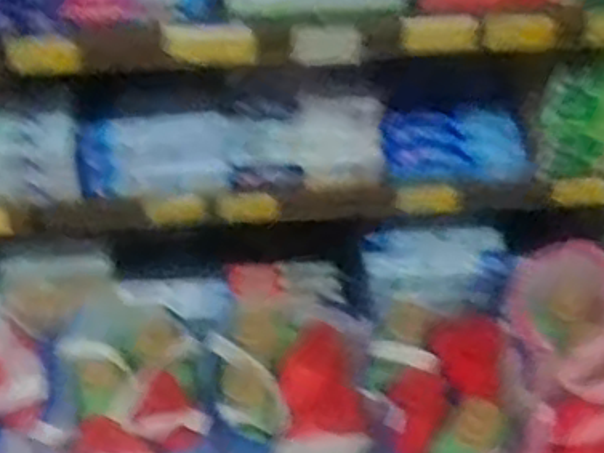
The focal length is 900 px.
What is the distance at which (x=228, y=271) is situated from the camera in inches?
63.29

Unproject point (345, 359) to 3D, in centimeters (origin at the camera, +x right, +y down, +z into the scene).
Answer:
(6.7, 21.7, 146.3)

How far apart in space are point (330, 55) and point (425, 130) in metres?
0.293

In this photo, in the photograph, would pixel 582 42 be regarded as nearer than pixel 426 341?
Yes

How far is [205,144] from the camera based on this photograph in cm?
139.9

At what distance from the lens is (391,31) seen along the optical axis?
123.3 cm

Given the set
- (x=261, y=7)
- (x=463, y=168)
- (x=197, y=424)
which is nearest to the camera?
(x=261, y=7)

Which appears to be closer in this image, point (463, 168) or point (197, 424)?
point (197, 424)

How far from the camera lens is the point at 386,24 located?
1.236 m

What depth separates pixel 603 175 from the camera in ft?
4.957

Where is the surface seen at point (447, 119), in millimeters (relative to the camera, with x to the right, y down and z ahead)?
(224, -166, 1496)

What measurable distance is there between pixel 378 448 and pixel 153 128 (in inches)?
23.80

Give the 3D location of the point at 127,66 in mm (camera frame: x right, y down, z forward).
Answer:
(-239, -215, 1224)

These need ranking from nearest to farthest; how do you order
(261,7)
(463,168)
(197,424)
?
(261,7)
(197,424)
(463,168)

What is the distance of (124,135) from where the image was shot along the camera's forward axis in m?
1.367

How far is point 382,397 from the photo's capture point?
1.427 meters

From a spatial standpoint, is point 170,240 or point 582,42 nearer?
point 582,42

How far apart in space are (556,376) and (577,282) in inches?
7.72

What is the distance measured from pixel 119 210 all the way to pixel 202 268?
244 mm

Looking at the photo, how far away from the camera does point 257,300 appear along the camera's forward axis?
1.584 m

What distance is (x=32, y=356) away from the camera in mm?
1397

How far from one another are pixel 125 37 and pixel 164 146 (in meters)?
0.231

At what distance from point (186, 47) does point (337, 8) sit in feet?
0.662
